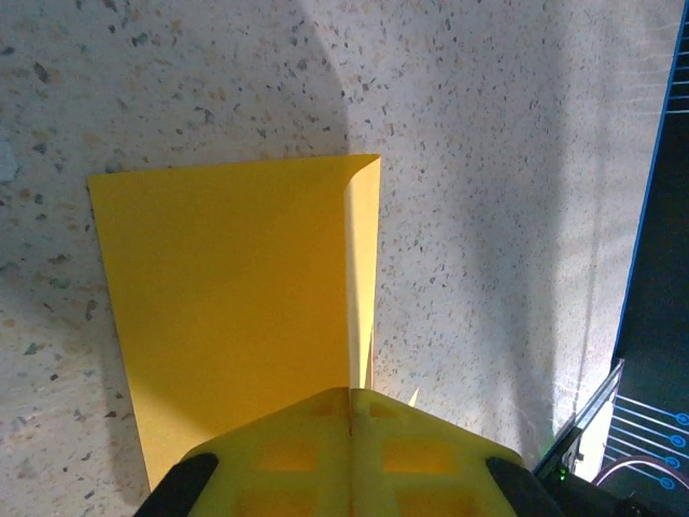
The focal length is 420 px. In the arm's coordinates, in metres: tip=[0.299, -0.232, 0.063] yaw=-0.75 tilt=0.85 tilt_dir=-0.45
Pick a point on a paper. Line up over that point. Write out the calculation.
Paper: pixel (233, 263)
Going straight down, the gripper lands at: (231, 345)
Gap right in the picture ≈ 0.002 m
Gap up in the picture ≈ 0.025 m
Picture right, in the arm's axes = (cos(yaw), sin(yaw)) = (cos(-0.75), sin(-0.75)) = (0.732, -0.682)
Picture up, in the arm's axes = (-sin(yaw), cos(yaw)) = (0.682, 0.732)
Move = gap right * picture right + gap up * picture up = 0.002 * (0.732, -0.682) + 0.025 * (0.682, 0.732) = (0.019, 0.017) m
New position = tip + move = (0.299, -0.232) + (0.019, 0.017) = (0.318, -0.215) m
Distance to move = sqrt(0.019^2 + 0.017^2) = 0.025 m
Lined up before moving (within 0.02 m)? 0.025 >= 0.02, so no
